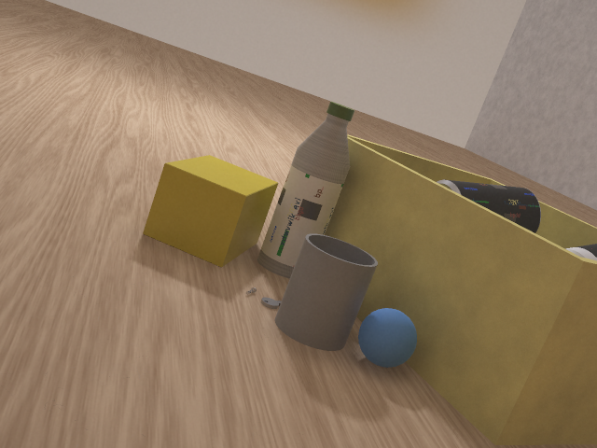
Q: Let me know whether the box at [209, 208] is farther from the camera than 33 cm.
A: No
B: Yes
A: B
Q: Which one is less deep in the scene, the bottle at [309, 191] or the mug at [325, 292]?
A: the mug
B: the bottle
A: A
Q: What's the camera's distance to the ball at [387, 337]?
A: 532 cm
B: 125 cm
C: 258 cm
D: 60 cm
A: D
Q: Where along the depth axis is the spot at [220, 150], counting from the camera?
A: 40 cm
B: 270 cm
C: 76 cm
D: 144 cm
A: D
Q: Which is the far one, the spot at [41, 136] or the spot at [295, 241]?
A: the spot at [295, 241]
B: the spot at [41, 136]
A: B
Q: How do the spot at [470, 382] and the spot at [389, 156] compare, which is closer to the camera?
A: the spot at [389, 156]
B: the spot at [470, 382]
A: B
Q: Compute the depth of the spot at [447, 340] in camera coordinates.
A: 119 cm
B: 62 cm
C: 17 cm
D: 33 cm
A: B
Q: Where along the depth axis is the spot at [552, 425], counting from the camera?
A: 108 cm
B: 59 cm
C: 197 cm
A: B
